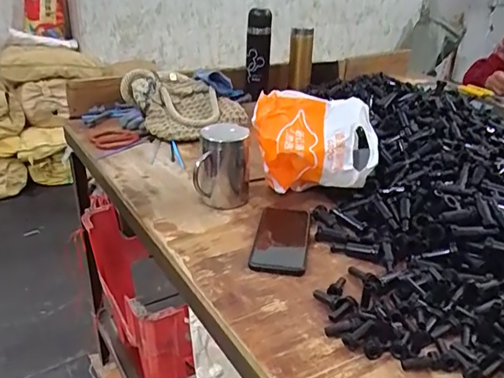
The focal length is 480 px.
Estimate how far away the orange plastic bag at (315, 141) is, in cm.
79.7
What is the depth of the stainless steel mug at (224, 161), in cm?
77.0
